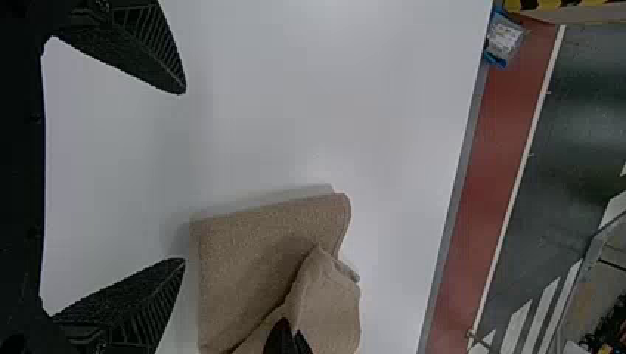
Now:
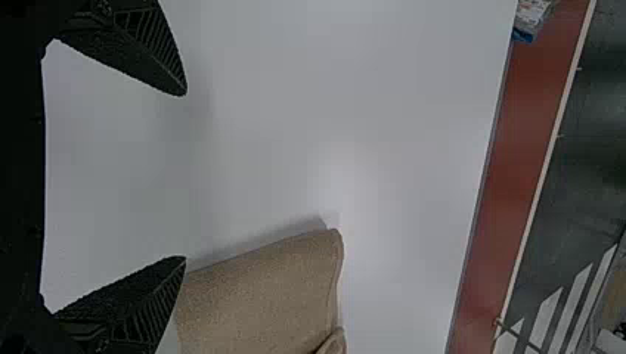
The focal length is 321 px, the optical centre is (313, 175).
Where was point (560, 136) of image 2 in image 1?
[531, 155]
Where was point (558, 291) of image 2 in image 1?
[528, 303]
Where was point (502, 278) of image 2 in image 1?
[475, 290]
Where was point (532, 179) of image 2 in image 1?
[504, 195]
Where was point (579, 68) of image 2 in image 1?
[548, 92]
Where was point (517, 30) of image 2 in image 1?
[492, 55]
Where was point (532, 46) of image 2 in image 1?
[505, 70]
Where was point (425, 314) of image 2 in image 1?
[396, 325]
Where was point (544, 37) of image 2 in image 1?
[516, 63]
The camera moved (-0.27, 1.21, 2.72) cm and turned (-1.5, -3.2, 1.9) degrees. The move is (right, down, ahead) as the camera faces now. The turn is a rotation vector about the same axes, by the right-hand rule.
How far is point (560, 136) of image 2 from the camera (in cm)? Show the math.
In image 1: (531, 155)
Lens distortion: small
Without the rotation = (531, 155) rotated by (1.5, 3.2, -1.9) degrees = (558, 138)
Shift in x = 558 - 560 = -2 px, too small to triangulate
Estimated depth ≈ 255.4 cm
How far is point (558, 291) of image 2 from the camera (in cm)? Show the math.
In image 1: (528, 303)
Lens distortion: small
Without the rotation = (528, 303) rotated by (1.5, 3.2, -1.9) degrees = (557, 291)
Shift in x = 557 - 558 = -1 px, too small to triangulate
Estimated depth ≈ 380.7 cm
